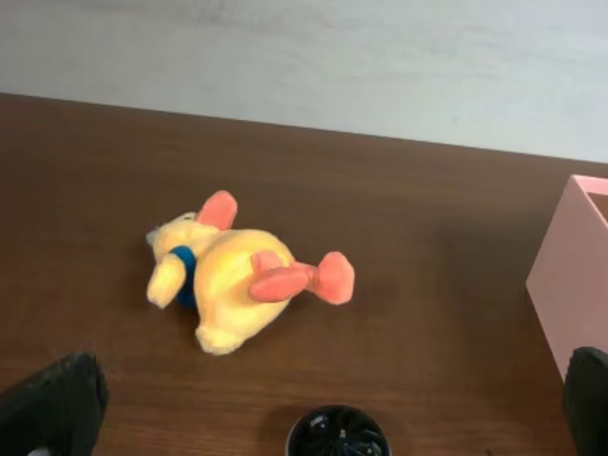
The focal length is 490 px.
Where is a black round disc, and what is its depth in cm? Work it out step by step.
Location: (338, 443)
Opposite edges: (288, 438), (385, 438)
Apparent size = 385 − 288 = 97 px
Real size ≈ 4.8 cm
Depth = focal length × real size ÷ apparent size = 490 × 4.8 ÷ 97 = 24.2 cm
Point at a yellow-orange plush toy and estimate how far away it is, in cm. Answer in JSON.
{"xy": [231, 272], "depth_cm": 29.5}
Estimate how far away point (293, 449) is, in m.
0.237
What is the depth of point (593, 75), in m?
0.574
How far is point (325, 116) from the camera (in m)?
0.616
